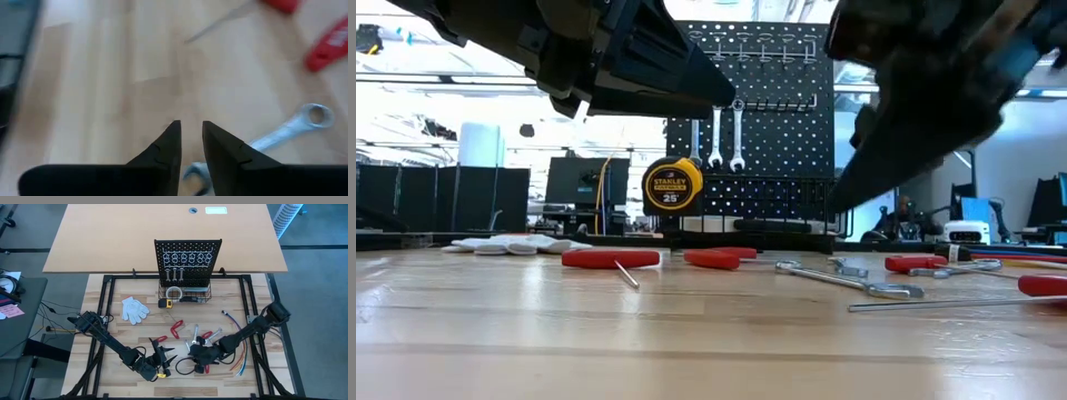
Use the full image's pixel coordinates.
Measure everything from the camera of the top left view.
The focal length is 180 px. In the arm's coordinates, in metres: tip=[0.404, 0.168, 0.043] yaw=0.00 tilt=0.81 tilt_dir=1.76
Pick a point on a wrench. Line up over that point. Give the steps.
Wrench: pixel (282, 130)
Spot straight below the gripper: (199, 142)
Gap right in the image ~ 0.067 m
Gap up in the image ~ 0.006 m
Image right, in the arm's axes = (cos(yaw), sin(yaw)) = (cos(0.00), sin(0.00)) = (1.000, 0.000)
Image up, in the arm's axes = (-sin(yaw), cos(yaw)) = (0.000, 1.000)
Move = gap right * image right + gap up * image up = 0.067 * (1.000, 0.000) + 0.006 * (0.000, 1.000) = (0.067, 0.006) m
New position = tip + move = (0.404, 0.168) + (0.067, 0.006) = (0.471, 0.174) m
Distance to move = sqrt(0.067**2 + 0.006**2) = 0.067 m
Already lined up (within 0.02 m)? 0.067 >= 0.02, so no
